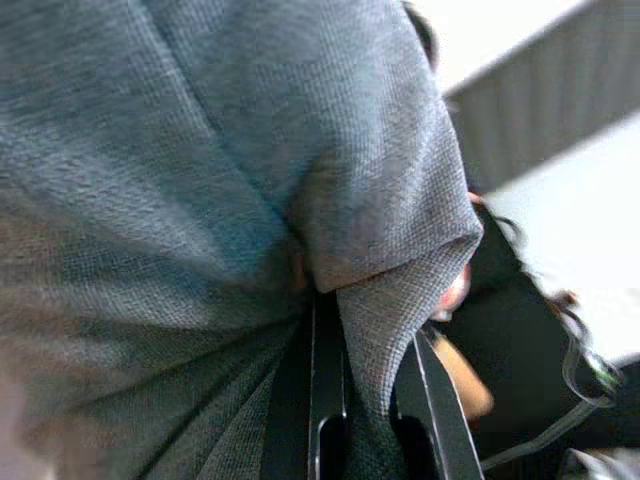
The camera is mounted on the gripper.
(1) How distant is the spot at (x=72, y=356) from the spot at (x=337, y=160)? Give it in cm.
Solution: The spot at (x=72, y=356) lies at a distance from the spot at (x=337, y=160) of about 7.2 centimetres.
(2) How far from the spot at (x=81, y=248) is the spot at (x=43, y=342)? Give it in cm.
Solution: The spot at (x=81, y=248) lies at a distance from the spot at (x=43, y=342) of about 3.3 centimetres.
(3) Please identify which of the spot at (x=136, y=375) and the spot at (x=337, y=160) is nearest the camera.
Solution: Of the spot at (x=136, y=375) and the spot at (x=337, y=160), the one in front from the camera's view is the spot at (x=337, y=160).
